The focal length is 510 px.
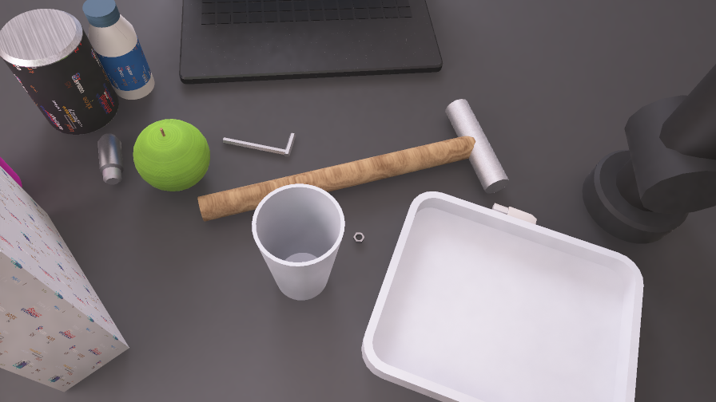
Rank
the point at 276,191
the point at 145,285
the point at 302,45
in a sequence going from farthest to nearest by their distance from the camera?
the point at 302,45, the point at 145,285, the point at 276,191

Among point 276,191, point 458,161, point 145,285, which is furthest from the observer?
point 458,161

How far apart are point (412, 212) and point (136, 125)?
31.6cm

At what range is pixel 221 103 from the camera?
585 mm

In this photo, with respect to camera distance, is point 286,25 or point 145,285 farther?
point 286,25

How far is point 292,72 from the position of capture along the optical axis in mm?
600

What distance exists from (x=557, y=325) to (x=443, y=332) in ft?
0.356

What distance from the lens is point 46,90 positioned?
48.4 cm

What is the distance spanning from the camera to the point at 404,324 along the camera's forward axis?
1.549 ft

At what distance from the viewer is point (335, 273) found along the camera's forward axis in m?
0.494

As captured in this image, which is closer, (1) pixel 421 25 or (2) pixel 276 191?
(2) pixel 276 191

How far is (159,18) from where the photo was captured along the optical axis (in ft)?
2.110

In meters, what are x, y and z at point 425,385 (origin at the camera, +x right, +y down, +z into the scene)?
(0.056, 0.153, 0.427)

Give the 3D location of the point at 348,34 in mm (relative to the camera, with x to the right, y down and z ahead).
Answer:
(-12, -206, 636)

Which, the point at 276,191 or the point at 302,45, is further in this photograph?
the point at 302,45

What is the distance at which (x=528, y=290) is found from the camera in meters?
0.497

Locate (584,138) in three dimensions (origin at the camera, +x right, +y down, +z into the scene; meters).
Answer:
(0.263, -0.073, 0.597)

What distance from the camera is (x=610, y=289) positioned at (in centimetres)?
50.3

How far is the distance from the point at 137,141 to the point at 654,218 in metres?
0.507

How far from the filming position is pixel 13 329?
1.048 feet

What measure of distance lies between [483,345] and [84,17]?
1.970 feet

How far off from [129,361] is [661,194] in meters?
0.490

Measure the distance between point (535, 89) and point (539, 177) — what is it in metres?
0.128
